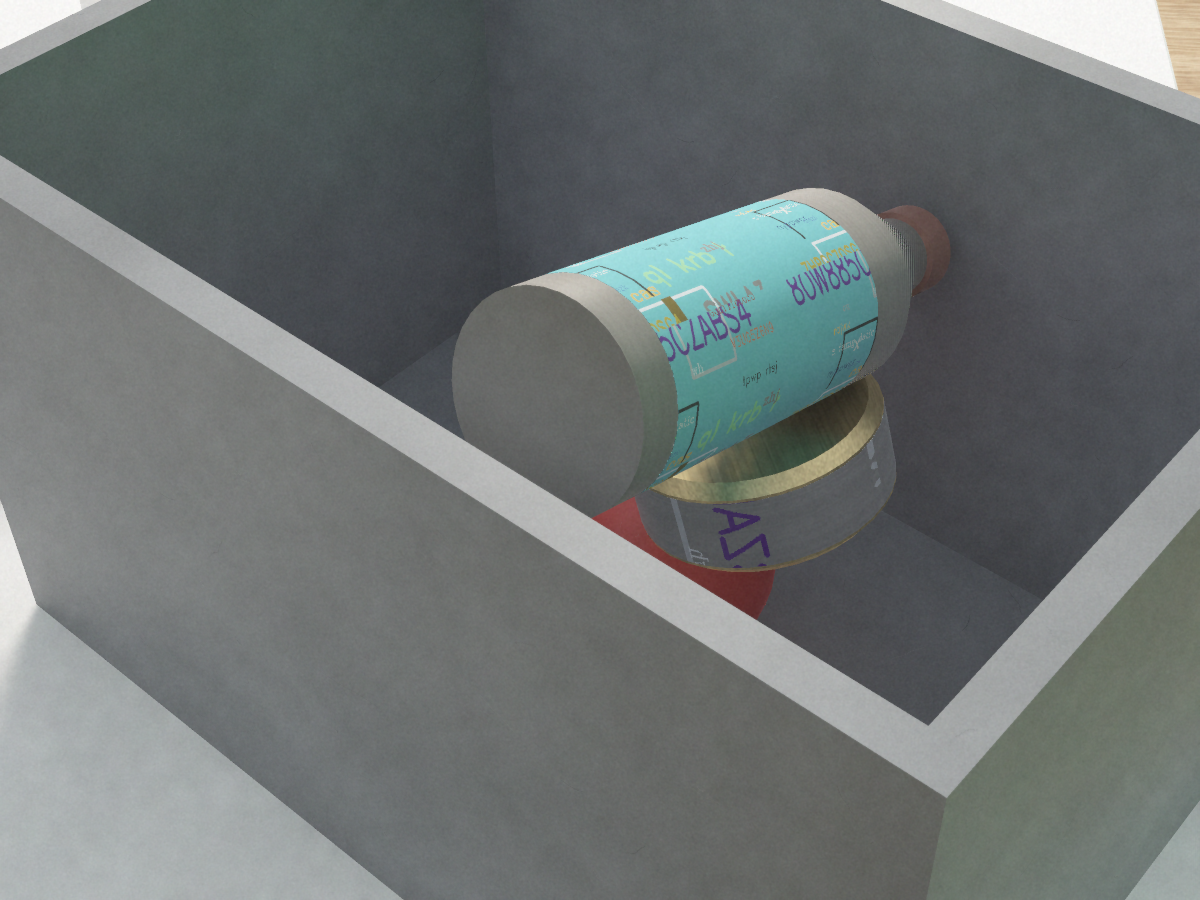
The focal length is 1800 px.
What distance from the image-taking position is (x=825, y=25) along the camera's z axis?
598 millimetres

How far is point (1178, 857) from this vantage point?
59.9cm

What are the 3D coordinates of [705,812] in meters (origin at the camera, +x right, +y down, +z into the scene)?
(0.025, 0.085, 0.422)

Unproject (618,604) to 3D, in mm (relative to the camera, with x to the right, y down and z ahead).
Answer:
(4, 34, 397)

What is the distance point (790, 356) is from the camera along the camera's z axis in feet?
1.627

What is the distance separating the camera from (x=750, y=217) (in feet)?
1.705

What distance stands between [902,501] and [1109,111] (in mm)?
205

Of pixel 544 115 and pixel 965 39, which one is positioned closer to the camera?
pixel 965 39

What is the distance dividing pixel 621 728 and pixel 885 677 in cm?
24.6

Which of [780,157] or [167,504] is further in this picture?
[780,157]

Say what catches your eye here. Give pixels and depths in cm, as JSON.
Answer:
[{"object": "bottle", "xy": [688, 341], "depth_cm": 46.0}]

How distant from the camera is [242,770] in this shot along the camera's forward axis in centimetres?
63.0

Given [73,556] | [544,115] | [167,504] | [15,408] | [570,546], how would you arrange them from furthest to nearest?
[544,115] → [73,556] → [15,408] → [167,504] → [570,546]

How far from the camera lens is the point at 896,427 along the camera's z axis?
0.682 meters

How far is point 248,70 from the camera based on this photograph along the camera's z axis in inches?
24.80

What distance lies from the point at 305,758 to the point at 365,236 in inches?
9.09

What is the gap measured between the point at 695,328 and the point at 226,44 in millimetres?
241

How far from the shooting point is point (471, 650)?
1.505 ft
